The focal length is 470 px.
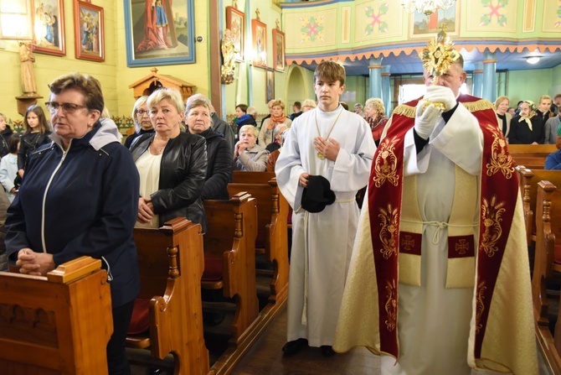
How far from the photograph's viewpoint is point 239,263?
3.11m

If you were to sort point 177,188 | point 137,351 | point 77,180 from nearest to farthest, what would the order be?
point 77,180 → point 177,188 → point 137,351

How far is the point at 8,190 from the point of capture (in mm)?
5203

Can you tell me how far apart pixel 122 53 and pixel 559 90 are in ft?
49.0

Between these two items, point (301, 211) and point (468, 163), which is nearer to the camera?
point (468, 163)

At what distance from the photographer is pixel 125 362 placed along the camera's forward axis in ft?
6.77

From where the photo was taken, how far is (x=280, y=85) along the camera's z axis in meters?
13.1

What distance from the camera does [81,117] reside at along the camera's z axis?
1.94 meters

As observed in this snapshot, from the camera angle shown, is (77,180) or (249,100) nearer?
(77,180)

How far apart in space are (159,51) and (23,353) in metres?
7.90

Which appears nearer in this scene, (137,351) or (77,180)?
(77,180)

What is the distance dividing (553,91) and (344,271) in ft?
57.7

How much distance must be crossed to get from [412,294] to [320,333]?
2.96 ft

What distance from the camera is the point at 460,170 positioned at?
2176mm

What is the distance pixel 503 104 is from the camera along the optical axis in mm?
8008

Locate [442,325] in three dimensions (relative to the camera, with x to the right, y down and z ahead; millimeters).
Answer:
(775, 661, 2230)

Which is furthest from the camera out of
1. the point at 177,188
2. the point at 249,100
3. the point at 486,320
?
the point at 249,100

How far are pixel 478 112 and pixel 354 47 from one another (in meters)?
11.5

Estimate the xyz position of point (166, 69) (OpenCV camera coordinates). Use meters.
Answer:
(-2.16, -2.23, 8.80)

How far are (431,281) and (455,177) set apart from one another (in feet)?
1.66

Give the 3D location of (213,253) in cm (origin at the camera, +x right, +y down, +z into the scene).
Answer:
(-48, 47, 332)

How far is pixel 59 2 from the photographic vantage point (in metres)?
7.43

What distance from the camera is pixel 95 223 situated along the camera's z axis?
194 cm
